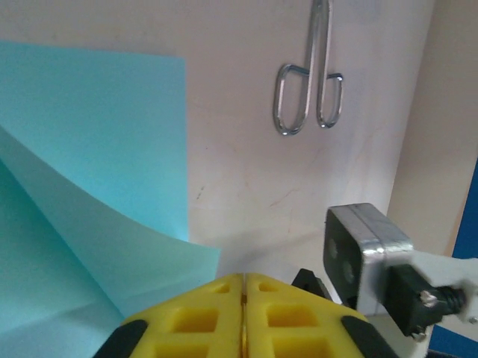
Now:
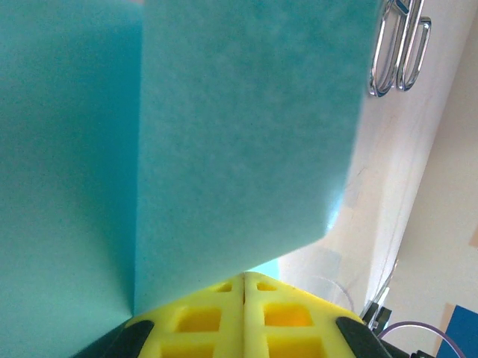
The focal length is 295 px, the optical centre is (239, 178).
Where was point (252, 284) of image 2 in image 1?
moved
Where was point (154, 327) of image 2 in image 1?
on the gripper
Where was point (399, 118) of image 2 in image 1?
[332, 149]
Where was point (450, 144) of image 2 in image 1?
[416, 169]
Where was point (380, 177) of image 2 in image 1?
[319, 198]
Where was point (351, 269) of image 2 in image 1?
hidden
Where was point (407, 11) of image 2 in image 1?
[308, 73]
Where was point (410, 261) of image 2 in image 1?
hidden
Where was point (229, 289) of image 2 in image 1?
moved
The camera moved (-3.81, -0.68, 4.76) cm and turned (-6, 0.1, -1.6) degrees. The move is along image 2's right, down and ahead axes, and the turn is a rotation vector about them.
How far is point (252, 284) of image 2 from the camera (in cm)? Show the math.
Match in image 1: it moved, so can't triangulate
Depth ≈ 8.1 cm
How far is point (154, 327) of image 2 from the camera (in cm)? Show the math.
Match in image 1: it moves with the camera, so can't triangulate
Depth ≈ 6.2 cm
